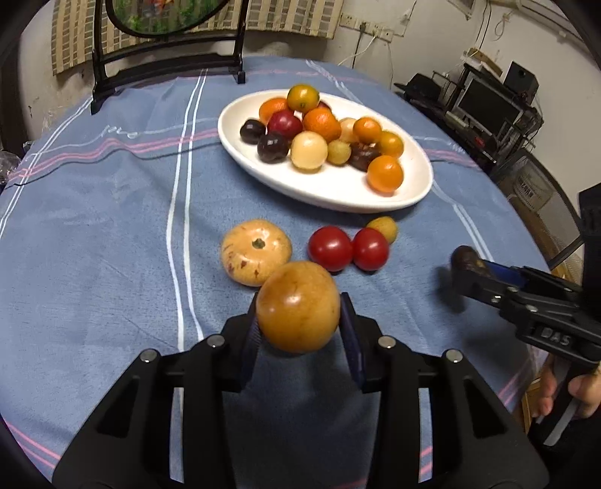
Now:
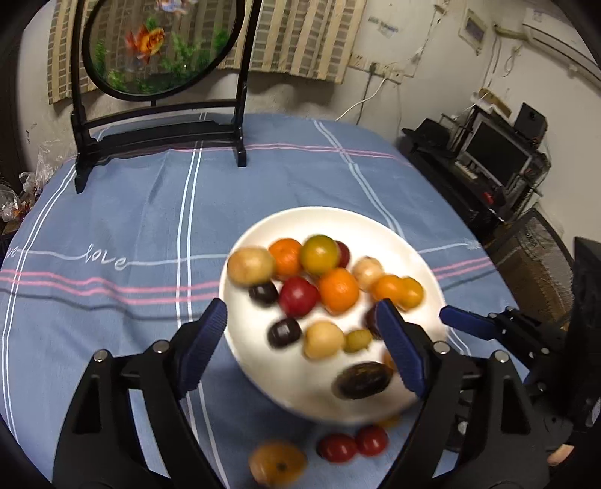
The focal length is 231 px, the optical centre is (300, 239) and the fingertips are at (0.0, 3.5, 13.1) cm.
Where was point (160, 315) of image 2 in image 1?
[163, 154]
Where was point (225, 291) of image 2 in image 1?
[221, 131]
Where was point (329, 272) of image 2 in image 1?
[311, 108]
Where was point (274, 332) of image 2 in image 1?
[263, 143]
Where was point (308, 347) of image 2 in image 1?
[294, 154]
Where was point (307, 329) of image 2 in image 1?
[293, 140]
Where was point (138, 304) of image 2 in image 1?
[145, 151]
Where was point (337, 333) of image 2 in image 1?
[320, 141]
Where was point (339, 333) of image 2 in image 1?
[321, 140]
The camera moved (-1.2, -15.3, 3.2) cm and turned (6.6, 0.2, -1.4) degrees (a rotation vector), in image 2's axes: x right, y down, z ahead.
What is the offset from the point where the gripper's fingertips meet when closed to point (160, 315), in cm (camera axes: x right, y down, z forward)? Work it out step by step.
In image 1: (163, 154)
Lens distortion: too large to triangulate
Depth by eye ≈ 19.5 cm
Right of the camera ≈ -14.3 cm
Down from the camera ≈ 7.7 cm
From the fingertips = (right, down, depth) - fingertips = (-14.3, 7.7, 19.5) - (0.0, 3.5, 13.1) = (-14.3, 4.2, 6.4) cm
Between the fingers? no
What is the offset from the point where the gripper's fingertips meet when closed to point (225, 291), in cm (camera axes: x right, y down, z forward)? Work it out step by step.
In image 1: (221, 131)
Lens distortion: too large to triangulate
Depth by eye ≈ 19.8 cm
Right of the camera ≈ -6.8 cm
Down from the camera ≈ 4.7 cm
From the fingertips = (right, down, depth) - fingertips = (-6.8, 4.7, 19.8) - (0.0, 3.5, 13.1) = (-6.8, 1.2, 6.7) cm
Between the fingers? no
